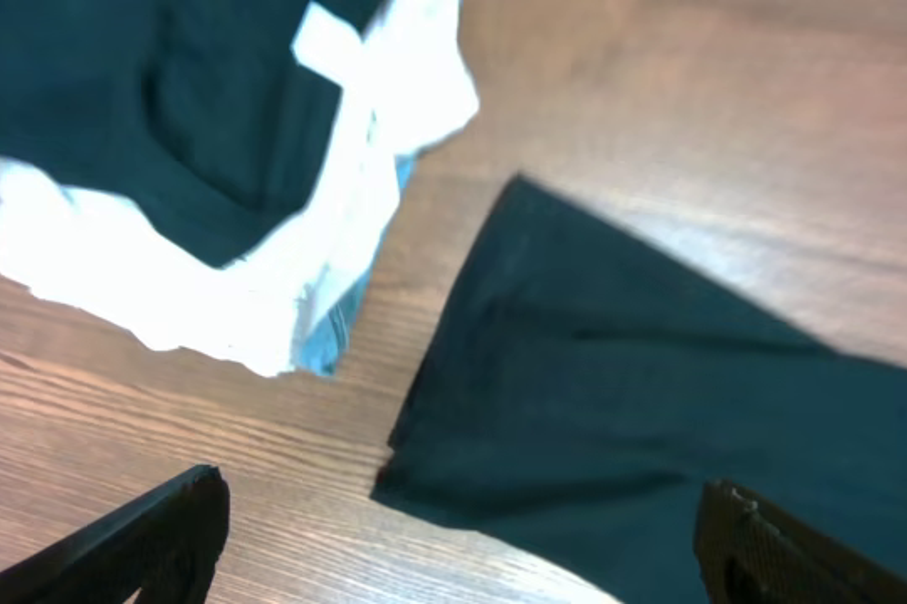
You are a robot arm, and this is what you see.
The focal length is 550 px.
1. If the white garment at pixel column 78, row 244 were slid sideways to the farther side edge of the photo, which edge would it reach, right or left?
right
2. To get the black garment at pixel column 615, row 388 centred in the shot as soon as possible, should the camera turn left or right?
right
